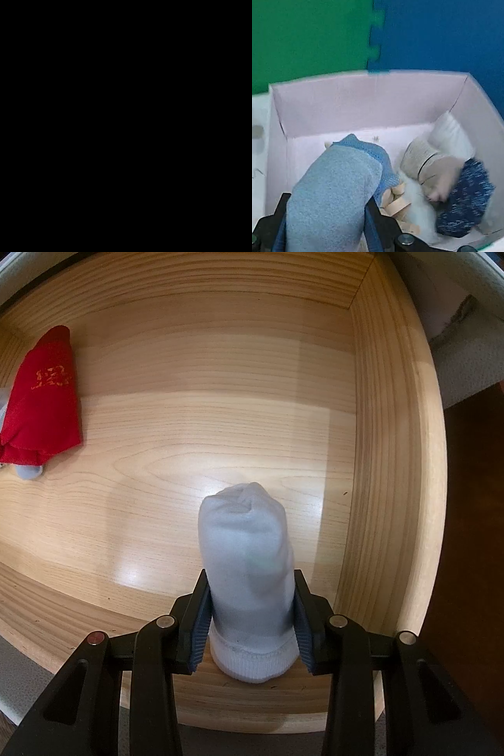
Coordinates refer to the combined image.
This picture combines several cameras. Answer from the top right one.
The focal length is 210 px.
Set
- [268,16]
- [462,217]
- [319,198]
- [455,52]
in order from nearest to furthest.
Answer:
1. [319,198]
2. [462,217]
3. [268,16]
4. [455,52]

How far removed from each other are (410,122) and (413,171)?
0.115 metres

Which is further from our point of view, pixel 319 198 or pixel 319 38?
pixel 319 38

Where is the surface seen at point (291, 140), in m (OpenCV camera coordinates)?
(-0.133, 0.022, 0.309)

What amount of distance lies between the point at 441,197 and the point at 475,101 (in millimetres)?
162

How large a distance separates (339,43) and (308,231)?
342mm

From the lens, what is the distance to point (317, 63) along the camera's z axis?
376 millimetres

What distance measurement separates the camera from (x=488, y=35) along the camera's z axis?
1.351 feet

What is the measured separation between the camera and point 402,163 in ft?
0.959

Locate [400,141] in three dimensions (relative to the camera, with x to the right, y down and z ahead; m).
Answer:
(0.036, 0.025, 0.345)

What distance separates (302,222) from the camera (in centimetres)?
8.4

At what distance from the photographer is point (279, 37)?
31.1 centimetres

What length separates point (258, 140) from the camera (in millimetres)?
296

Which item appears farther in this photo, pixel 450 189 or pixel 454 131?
pixel 454 131

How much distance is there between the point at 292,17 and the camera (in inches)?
11.54

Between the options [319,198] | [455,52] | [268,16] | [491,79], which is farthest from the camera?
[491,79]

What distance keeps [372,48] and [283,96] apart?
0.209 metres

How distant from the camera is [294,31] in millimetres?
313

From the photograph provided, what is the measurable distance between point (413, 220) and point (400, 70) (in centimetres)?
31.2

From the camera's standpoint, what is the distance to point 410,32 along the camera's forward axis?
37.5cm

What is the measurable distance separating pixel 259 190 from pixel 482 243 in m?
0.325

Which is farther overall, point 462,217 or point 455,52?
point 455,52

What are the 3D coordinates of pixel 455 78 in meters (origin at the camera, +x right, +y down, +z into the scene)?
(0.122, -0.073, 0.307)
